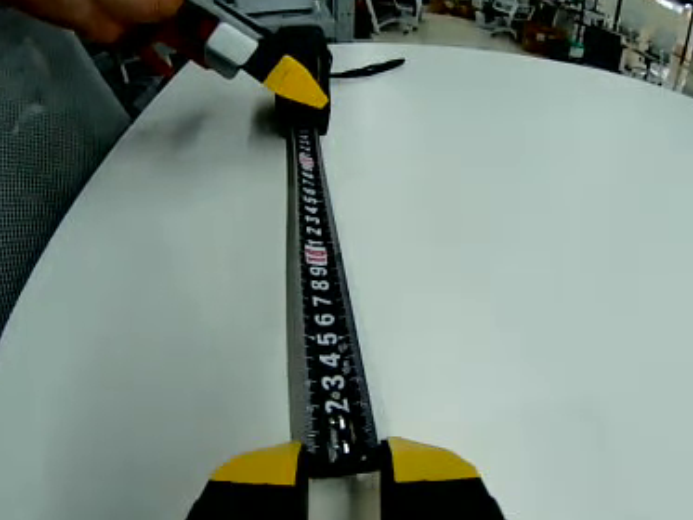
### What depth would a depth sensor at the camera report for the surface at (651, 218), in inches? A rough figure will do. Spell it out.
nine inches

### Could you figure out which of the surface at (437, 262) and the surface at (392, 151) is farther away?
the surface at (392, 151)

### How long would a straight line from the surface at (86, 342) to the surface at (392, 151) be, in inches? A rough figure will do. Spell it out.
ten inches

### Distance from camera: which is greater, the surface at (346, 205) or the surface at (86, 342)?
the surface at (346, 205)

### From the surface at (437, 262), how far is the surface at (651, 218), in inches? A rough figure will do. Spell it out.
eight inches

